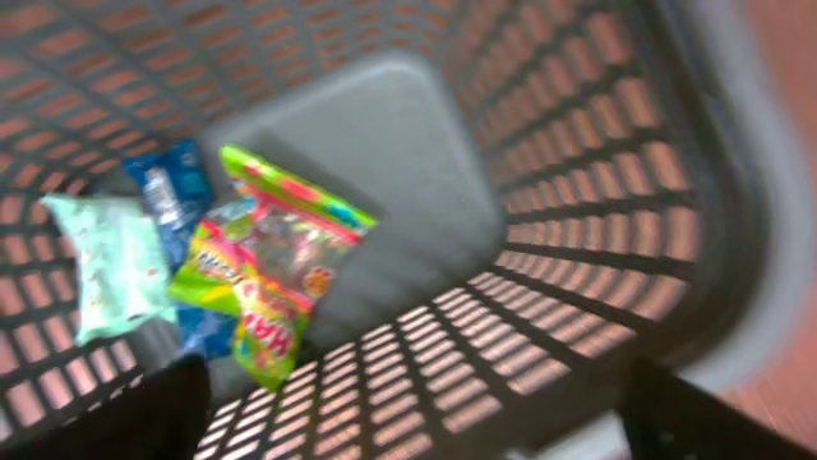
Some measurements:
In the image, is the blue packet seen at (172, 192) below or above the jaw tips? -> Above
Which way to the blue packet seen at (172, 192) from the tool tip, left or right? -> Left
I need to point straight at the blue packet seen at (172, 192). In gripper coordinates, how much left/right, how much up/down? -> Left 7.9 inches, down 2.0 inches
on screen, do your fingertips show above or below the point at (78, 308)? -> Below
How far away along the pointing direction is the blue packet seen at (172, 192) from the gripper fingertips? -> 10.0 inches
